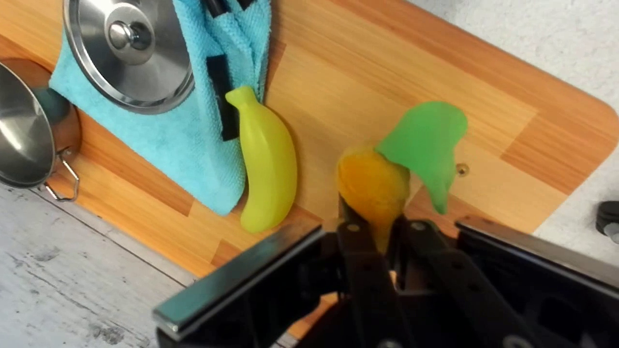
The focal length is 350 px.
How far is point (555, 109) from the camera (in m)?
0.176
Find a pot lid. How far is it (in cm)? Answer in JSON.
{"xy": [127, 53], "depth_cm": 22.3}
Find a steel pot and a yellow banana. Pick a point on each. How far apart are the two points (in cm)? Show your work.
Steel pot: at (28, 125), depth ~ 27.2 cm
Yellow banana: at (268, 164), depth ~ 20.7 cm
Gap across the image ~ 19.4 cm
Depth gap = 27.2 - 20.7 = 6.5 cm
Straight-line distance = sqrt(gap across the image**2 + depth gap**2) = sqrt(19.4**2 + 6.5**2) = 20.5 cm
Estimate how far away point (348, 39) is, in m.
0.191
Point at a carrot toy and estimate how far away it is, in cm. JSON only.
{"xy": [372, 181], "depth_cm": 13.9}
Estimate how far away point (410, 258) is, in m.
0.117
